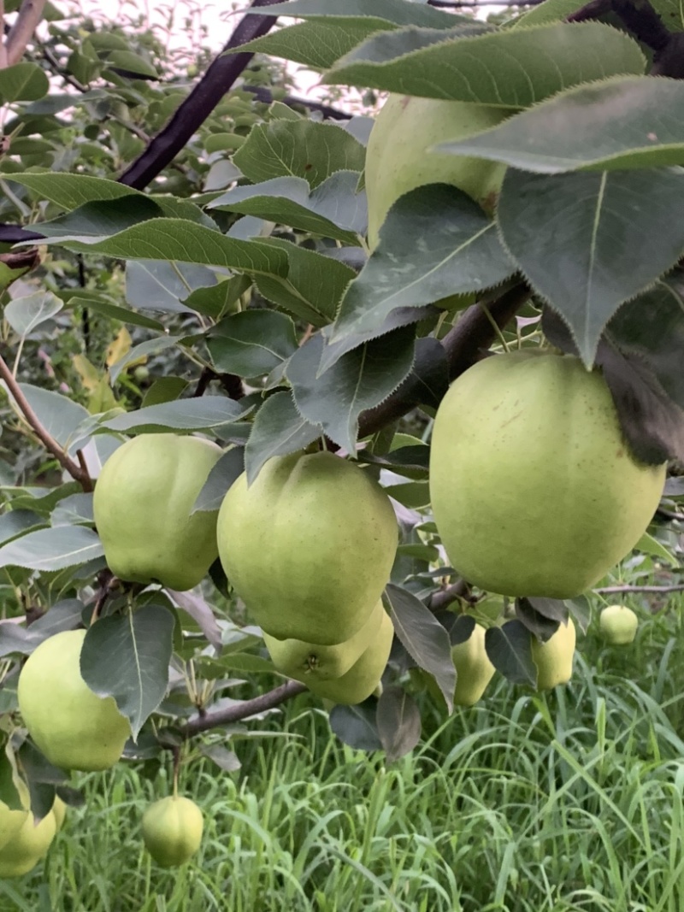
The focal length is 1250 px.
Q1. The green leaf at [490, 63] length?
A1. 10.5 cm

Q2. Between the green pear at [535, 477] and the small unripe pear at [555, 656], which is at greater depth?
A2. the small unripe pear

Q3. How wide is the green pear at [535, 477] where the fingers would close on it?
A3. 9.0 cm

Q4. Width of the tree branch at [455, 351] please.
A4. 1.6 cm

Q5. Quick check: how far is the tree branch at [455, 351] from the green leaf at [490, 63]?
A5. 17.5 cm

Q6. From where this photo was taken, how far away is the green leaf at [490, 63]?
A6. 40.8 cm

Q7. Range to the tree branch at [455, 351]?
A7. 56.3 cm

